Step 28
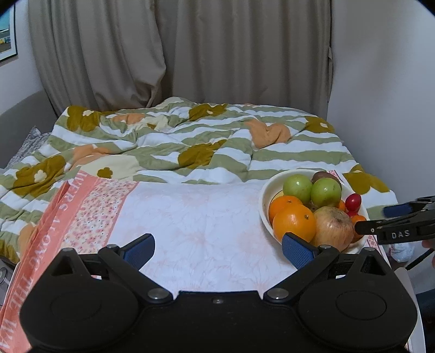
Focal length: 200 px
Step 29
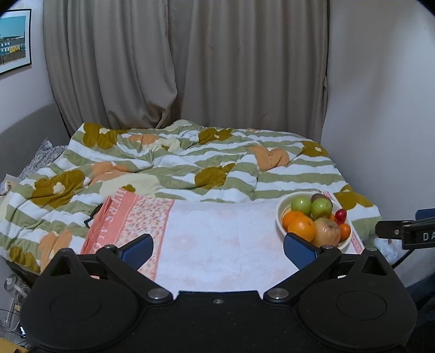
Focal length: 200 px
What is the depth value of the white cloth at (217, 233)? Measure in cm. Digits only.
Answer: 45
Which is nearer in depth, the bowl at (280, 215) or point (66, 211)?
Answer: bowl at (280, 215)
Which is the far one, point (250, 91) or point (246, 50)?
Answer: point (250, 91)
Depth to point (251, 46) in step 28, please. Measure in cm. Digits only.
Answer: 105
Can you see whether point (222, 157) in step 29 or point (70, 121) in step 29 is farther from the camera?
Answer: point (70, 121) in step 29
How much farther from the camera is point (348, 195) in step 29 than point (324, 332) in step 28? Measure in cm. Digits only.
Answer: 65
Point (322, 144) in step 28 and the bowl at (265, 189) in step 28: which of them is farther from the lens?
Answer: point (322, 144) in step 28
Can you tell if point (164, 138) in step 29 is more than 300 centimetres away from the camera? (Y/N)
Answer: N
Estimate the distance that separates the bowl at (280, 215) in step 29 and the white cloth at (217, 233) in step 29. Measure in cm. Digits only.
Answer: 15
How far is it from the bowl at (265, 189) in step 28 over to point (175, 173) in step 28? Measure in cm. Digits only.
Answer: 47
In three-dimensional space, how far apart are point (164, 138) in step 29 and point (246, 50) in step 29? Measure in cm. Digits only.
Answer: 83
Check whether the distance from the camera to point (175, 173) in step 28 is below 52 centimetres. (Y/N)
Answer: N
